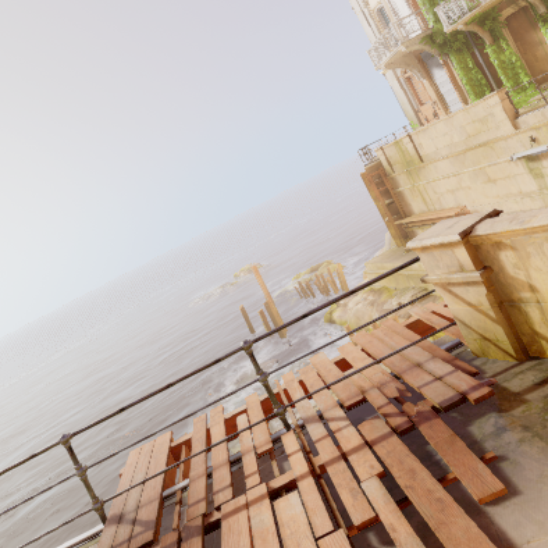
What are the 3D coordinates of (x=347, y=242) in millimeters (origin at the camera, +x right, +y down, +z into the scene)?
(8938, -4396, 59026)

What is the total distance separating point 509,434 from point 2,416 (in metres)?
68.6

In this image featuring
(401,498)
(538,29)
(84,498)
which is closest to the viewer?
(401,498)

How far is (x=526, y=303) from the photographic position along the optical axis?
3909 mm

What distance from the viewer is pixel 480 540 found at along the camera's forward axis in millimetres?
2685

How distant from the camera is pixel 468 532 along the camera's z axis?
276cm

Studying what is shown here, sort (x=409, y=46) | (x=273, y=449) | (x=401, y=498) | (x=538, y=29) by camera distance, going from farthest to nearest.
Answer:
(x=409, y=46), (x=538, y=29), (x=273, y=449), (x=401, y=498)

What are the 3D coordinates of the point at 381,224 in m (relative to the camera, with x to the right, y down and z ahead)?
(13.42, -6.76, 59.54)

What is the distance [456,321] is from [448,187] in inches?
706

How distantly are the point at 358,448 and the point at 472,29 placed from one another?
21.9m

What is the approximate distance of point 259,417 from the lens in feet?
16.5

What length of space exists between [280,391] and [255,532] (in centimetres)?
216

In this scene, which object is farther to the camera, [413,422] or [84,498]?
[84,498]

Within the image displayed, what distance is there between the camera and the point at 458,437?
11.5 ft

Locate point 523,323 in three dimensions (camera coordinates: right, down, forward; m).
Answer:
(1.99, 0.36, 4.04)

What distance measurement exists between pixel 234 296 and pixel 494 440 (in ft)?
188

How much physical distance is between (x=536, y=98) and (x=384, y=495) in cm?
2135

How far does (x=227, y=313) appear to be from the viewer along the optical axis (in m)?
52.2

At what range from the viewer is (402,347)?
15.5ft

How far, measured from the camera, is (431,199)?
22249 millimetres

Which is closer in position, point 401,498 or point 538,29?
point 401,498

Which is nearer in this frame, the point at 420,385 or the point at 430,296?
the point at 420,385

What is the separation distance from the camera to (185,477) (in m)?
4.85
